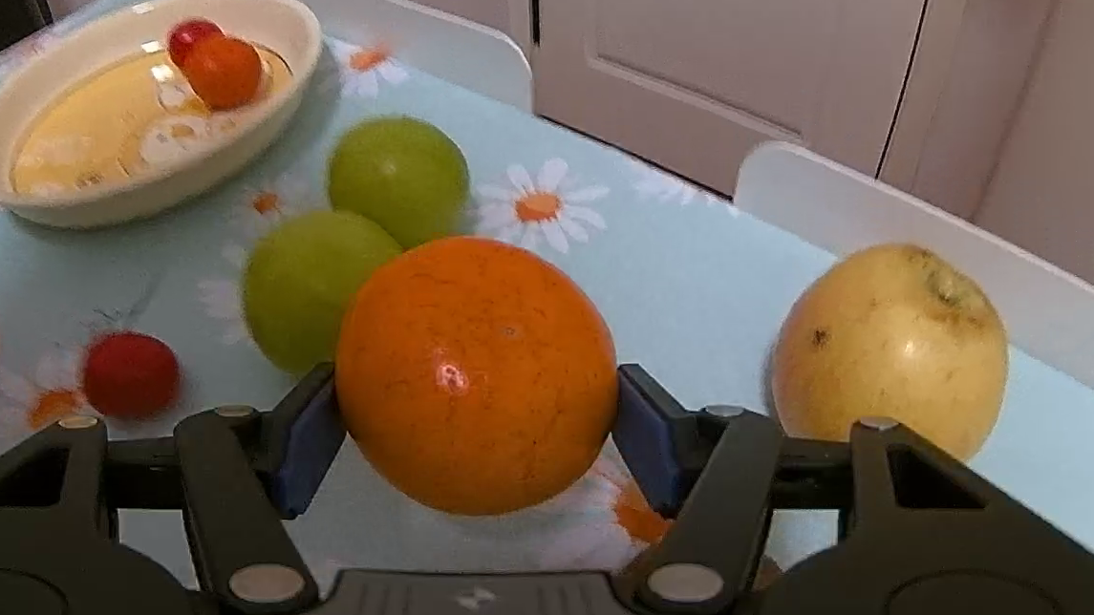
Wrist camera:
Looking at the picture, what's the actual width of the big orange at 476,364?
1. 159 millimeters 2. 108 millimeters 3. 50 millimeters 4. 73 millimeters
3. 50 millimeters
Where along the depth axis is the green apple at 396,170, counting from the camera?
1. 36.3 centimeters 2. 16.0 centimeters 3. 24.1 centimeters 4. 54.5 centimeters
3. 24.1 centimeters
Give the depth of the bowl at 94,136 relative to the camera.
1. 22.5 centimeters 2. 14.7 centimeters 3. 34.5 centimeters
3. 34.5 centimeters
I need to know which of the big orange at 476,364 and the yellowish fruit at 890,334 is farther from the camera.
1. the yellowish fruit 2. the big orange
1. the yellowish fruit
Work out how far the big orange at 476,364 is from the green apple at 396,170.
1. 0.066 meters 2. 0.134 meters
2. 0.134 meters
